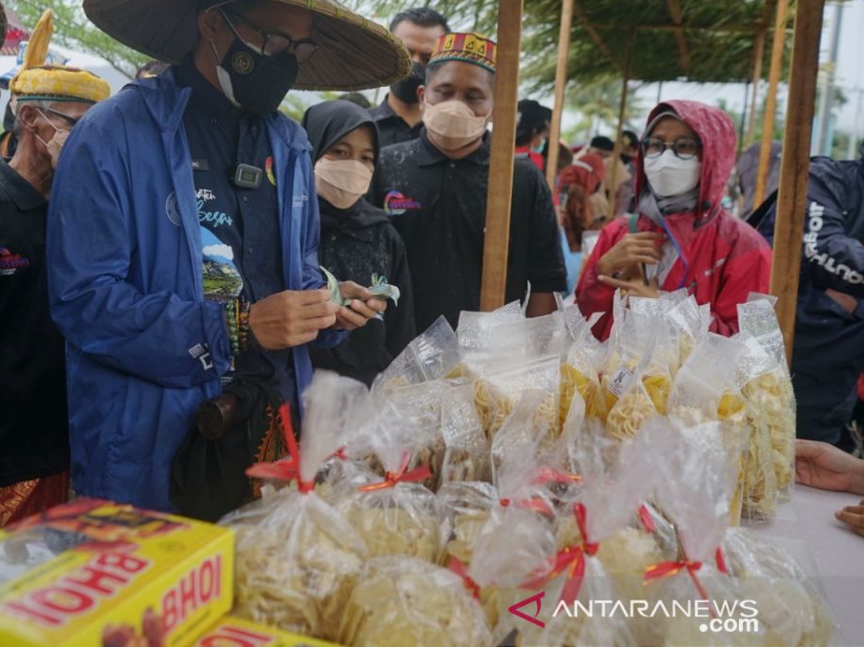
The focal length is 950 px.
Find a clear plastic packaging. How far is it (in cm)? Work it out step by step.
Pixel: (719, 405)
Endpoints: (701, 343), (737, 524)
Size in pixels = sqrt((737 - 701)**2 + (524 - 343)**2) = 185 px
Physical size ~ 21.7 cm
Distance from the camera = focal length * physical size / size in pixels = 950 * 21.7 / 185 = 111.4 cm
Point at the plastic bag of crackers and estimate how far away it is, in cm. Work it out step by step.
Pixel: (771, 384)
Endpoints: (752, 293), (789, 496)
Size in pixels = sqrt((789 - 752)**2 + (496 - 293)**2) = 206 px
Physical size ~ 26.0 cm
Distance from the camera = focal length * physical size / size in pixels = 950 * 26.0 / 206 = 119.9 cm
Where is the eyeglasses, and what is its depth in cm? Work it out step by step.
Pixel: (274, 40)
Endpoints: (218, 10), (312, 55)
Size in pixels = sqrt((312 - 218)**2 + (55 - 10)**2) = 104 px
Physical size ~ 15.4 cm
Distance from the camera = focal length * physical size / size in pixels = 950 * 15.4 / 104 = 140.7 cm
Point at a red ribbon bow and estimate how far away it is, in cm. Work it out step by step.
Pixel: (570, 560)
Endpoints: (560, 600), (586, 508)
Size in pixels = sqrt((586 - 560)**2 + (600 - 508)**2) = 96 px
Physical size ~ 8.4 cm
Distance from the camera = focal length * physical size / size in pixels = 950 * 8.4 / 96 = 83.1 cm
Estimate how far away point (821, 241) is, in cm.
188.4
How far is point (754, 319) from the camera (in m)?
1.26
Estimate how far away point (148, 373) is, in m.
1.27
